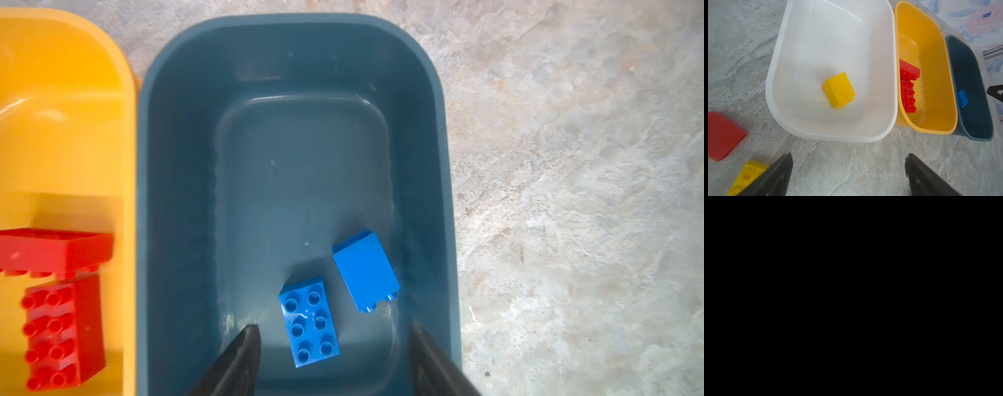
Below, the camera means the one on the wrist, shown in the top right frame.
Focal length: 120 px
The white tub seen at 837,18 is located 236 millimeters from the end effector's fingertips.
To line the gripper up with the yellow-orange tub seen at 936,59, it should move 218 millimeters to the right and 21 millimeters up.
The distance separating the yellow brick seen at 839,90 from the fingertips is 97 millimeters.
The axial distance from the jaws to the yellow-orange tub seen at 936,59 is 231 millimeters.
